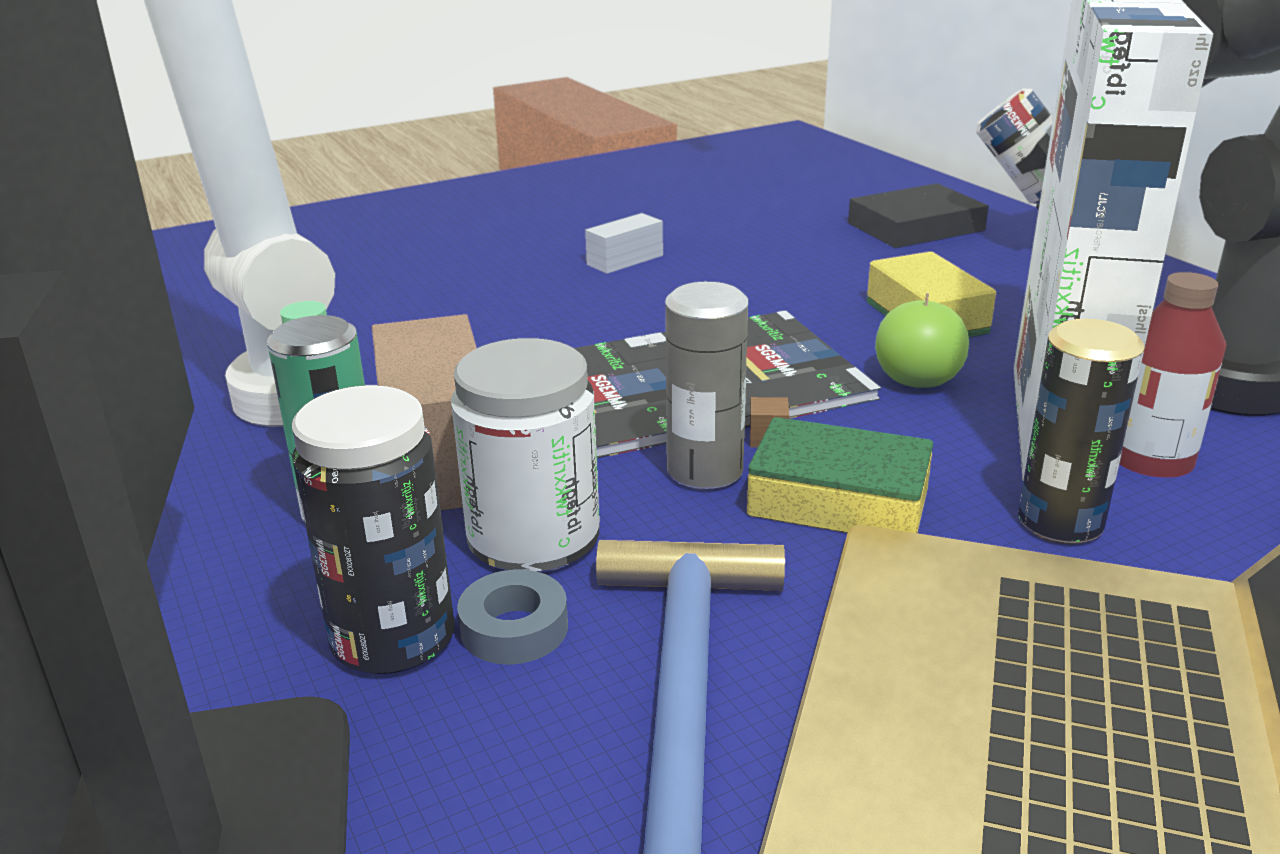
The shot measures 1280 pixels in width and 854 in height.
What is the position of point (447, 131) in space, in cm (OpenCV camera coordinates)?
(-84.5, -129.7, 499.8)

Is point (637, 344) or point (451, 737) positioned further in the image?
point (637, 344)

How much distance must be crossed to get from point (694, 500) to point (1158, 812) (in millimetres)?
343

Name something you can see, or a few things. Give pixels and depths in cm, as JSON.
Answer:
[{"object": "block", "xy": [624, 242], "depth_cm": 112.4}]

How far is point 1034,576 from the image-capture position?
66.6 centimetres

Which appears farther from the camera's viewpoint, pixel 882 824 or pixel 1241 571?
pixel 1241 571

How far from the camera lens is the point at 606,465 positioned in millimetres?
807

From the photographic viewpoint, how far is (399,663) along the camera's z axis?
61.2 cm

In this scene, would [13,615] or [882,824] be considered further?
[882,824]

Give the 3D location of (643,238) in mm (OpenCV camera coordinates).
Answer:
(4, -188, 1138)

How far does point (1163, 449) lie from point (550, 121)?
11.155 ft

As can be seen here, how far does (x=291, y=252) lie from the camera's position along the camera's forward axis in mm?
812

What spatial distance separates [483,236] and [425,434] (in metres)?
0.671

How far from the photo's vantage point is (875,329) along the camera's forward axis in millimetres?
998

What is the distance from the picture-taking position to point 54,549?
1.229 ft

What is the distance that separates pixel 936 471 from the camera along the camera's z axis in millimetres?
791

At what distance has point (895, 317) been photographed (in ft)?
2.880

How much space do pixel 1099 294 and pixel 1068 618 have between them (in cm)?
19.8
